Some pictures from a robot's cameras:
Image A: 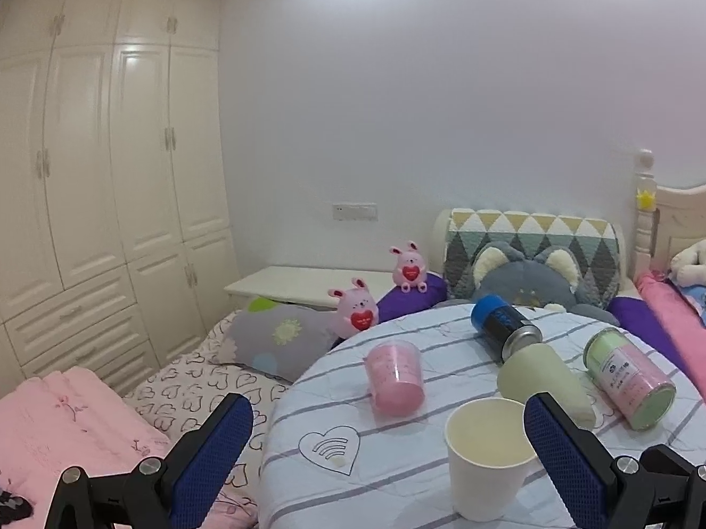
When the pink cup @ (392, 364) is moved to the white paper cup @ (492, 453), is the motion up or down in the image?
Down
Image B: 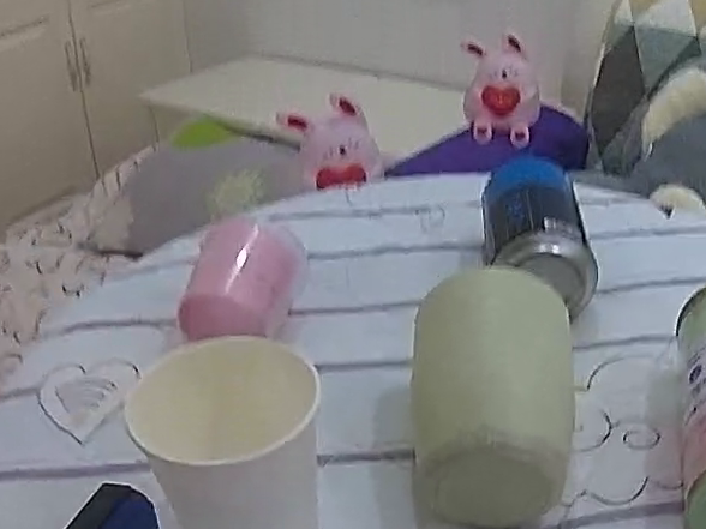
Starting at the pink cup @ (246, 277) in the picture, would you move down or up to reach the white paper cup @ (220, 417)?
Down
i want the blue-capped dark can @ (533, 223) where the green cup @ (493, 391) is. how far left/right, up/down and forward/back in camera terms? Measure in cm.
2.9 cm left, 7.8 cm down, 13.0 cm back
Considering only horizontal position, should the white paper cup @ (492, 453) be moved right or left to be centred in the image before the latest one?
Left
